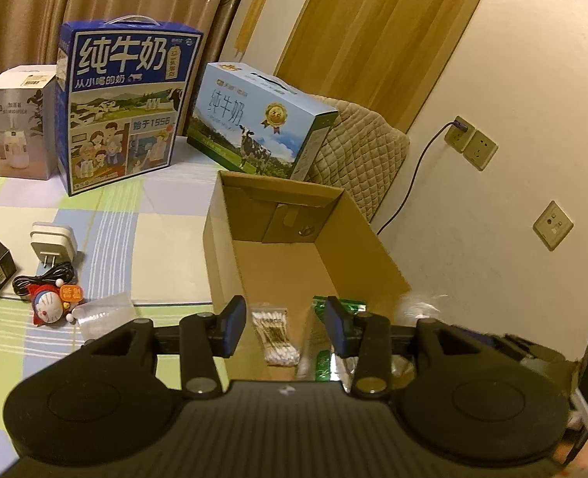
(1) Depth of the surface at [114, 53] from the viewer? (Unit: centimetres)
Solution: 28.6 cm.
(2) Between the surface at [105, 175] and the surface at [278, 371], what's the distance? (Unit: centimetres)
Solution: 42.4 cm.
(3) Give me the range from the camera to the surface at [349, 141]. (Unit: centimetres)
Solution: 76.8 cm.
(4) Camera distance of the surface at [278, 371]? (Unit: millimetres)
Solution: 336 mm.
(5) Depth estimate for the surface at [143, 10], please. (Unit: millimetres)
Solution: 894 mm.
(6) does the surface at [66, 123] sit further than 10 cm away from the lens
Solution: Yes.
